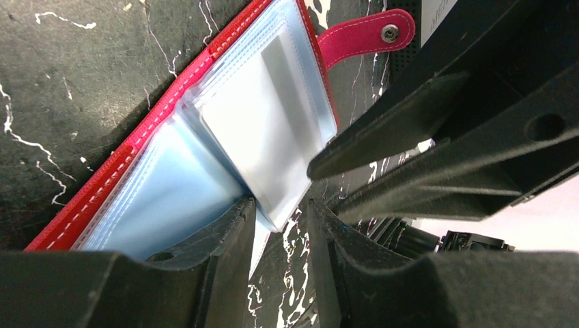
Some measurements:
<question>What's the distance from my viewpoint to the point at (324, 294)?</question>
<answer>8.6 centimetres.</answer>
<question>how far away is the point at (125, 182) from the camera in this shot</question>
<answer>9.2 centimetres.</answer>
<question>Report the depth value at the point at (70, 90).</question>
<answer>8.0 centimetres.</answer>
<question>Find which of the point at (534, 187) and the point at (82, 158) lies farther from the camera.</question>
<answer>The point at (534, 187).</answer>
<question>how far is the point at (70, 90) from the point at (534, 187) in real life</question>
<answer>16.9 centimetres.</answer>
